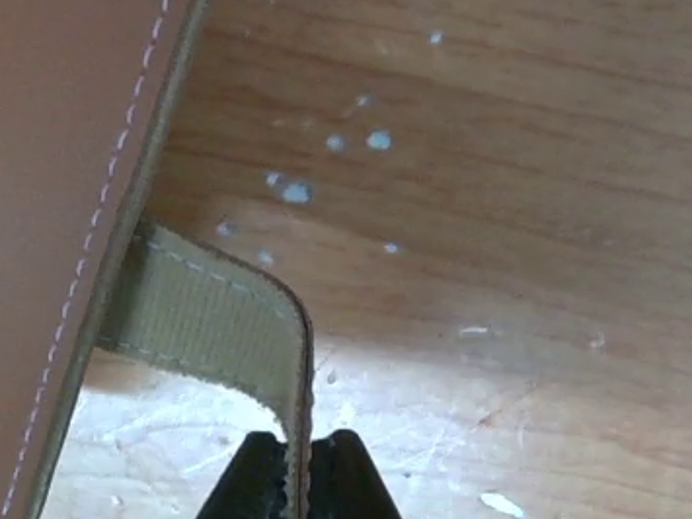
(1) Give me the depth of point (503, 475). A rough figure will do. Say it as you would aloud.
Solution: One hundred thirty-one millimetres.
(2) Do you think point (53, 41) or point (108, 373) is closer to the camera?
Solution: Point (53, 41).
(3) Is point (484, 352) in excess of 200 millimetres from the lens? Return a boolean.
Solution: False
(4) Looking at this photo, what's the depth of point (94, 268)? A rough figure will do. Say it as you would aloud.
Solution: Eighty-four millimetres.
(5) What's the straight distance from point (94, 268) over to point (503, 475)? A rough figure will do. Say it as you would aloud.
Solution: Seventy-nine millimetres.
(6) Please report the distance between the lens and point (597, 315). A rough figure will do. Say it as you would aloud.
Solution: One hundred twenty-two millimetres.
